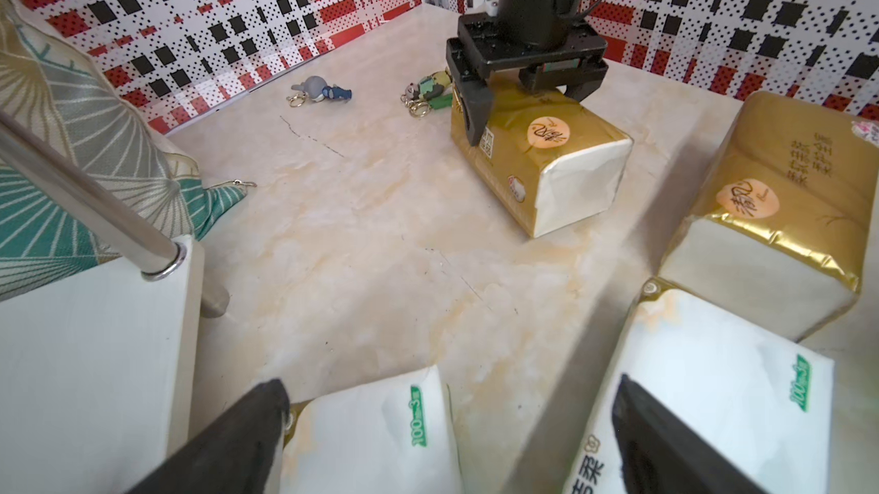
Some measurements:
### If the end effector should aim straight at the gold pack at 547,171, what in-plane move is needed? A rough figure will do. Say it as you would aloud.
Seventy-one millimetres to the right and one millimetre up.

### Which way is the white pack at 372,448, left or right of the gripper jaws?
Left.

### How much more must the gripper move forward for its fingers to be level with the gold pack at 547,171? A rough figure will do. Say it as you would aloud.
One hundred fifty-seven millimetres.

